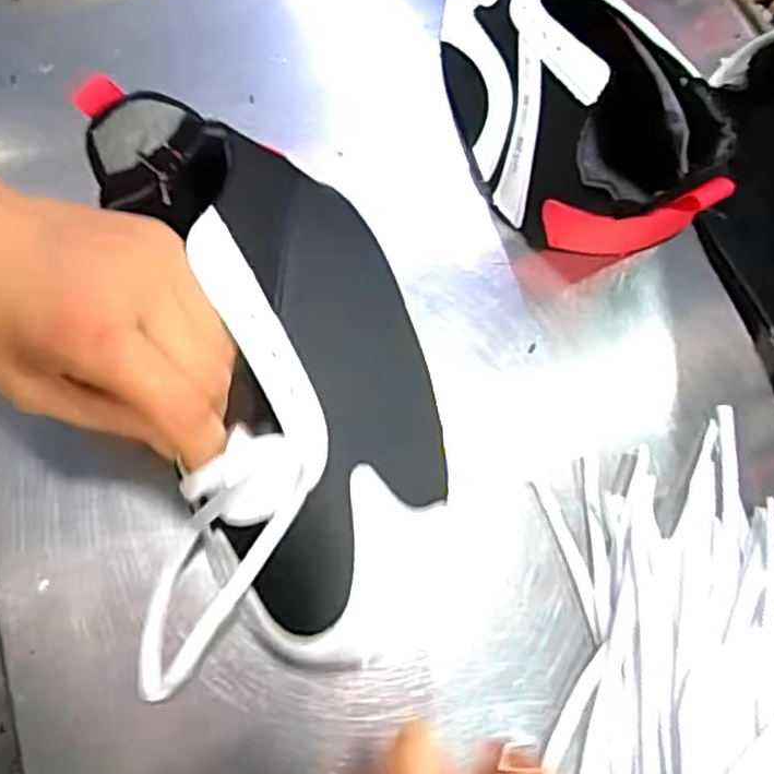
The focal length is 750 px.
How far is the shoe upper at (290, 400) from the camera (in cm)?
30.0
